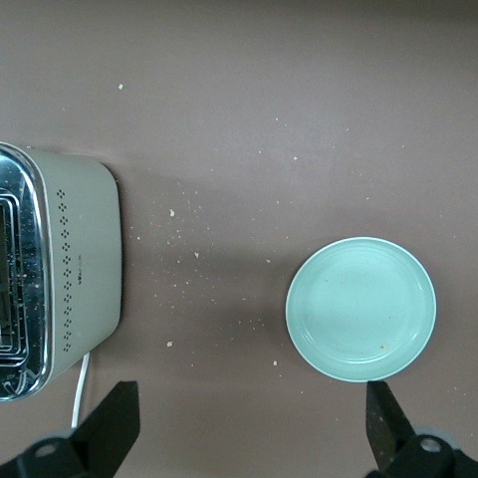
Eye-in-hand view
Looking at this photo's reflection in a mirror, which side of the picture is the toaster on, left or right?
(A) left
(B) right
B

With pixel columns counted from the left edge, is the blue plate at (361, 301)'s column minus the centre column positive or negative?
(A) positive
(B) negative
A

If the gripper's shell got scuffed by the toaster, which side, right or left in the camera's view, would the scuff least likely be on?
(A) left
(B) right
B

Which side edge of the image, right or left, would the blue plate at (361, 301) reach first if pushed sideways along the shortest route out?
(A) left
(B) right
B

